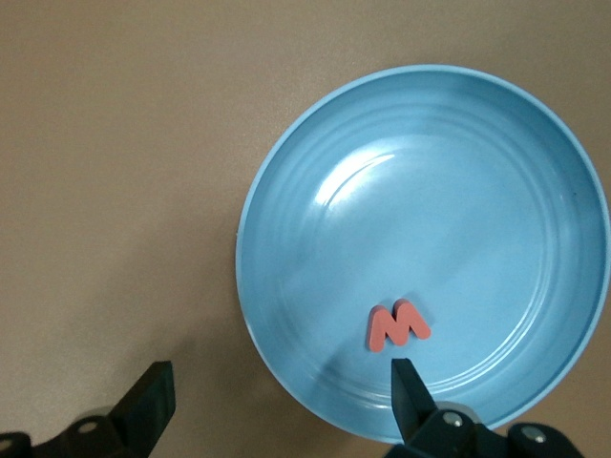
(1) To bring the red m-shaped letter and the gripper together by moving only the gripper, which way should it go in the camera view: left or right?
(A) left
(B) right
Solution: B
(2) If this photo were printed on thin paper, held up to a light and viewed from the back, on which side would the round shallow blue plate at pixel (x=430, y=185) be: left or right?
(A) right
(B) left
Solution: B
